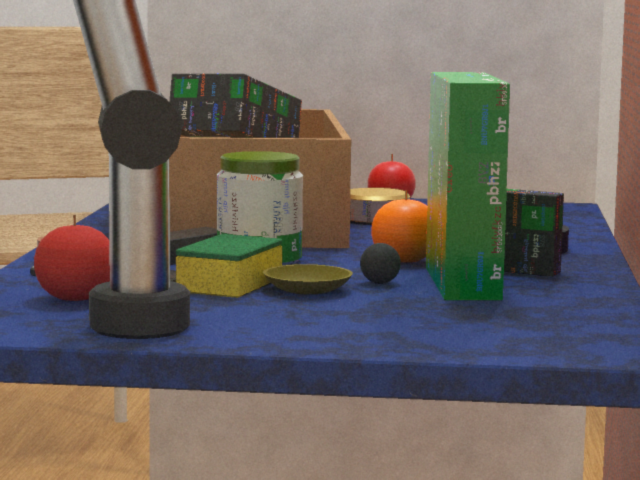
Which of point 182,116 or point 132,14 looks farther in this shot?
point 182,116

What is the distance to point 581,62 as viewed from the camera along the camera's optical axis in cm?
223.1

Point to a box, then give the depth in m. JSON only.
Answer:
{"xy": [233, 107], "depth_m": 1.792}

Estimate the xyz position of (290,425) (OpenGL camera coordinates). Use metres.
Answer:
(-0.045, -0.282, -2.365)

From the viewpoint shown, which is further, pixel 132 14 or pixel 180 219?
pixel 180 219

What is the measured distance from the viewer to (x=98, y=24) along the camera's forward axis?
49.06 inches

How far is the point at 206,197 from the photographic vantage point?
1.700 meters

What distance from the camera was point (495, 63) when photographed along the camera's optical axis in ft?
7.359

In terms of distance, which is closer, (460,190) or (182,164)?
(460,190)

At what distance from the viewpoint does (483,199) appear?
1.432m

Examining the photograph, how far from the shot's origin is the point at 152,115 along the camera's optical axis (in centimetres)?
125.3

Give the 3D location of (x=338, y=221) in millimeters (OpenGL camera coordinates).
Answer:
(20, 20, -1712)

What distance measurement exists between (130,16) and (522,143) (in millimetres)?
1101

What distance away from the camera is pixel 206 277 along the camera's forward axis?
1.452 metres

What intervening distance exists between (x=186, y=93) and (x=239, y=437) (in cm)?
73.1

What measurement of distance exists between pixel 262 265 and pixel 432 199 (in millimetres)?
188

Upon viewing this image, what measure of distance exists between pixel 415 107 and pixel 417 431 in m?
0.488

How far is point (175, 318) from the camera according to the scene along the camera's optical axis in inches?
50.66
